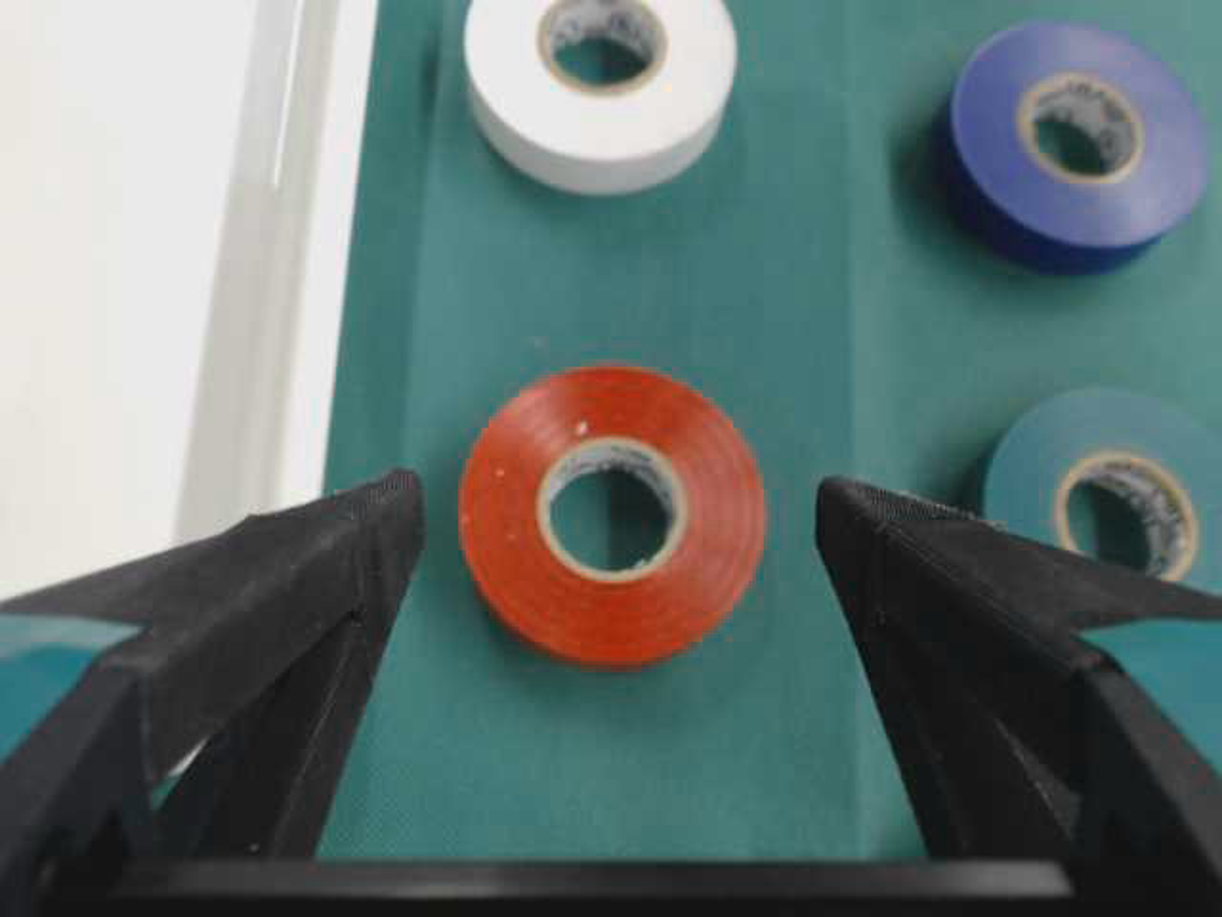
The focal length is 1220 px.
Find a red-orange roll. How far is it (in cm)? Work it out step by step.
Pixel: (632, 608)
Edges: (459, 516), (766, 516)
Apparent size = 766 - 459 = 307 px
True size ≈ 7.5 cm
Distance = focal length × true size / apparent size = 1220 × 7.5 / 307 = 29.8 cm
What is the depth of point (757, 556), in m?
0.294
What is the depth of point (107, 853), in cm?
9.0
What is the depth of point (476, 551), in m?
0.288
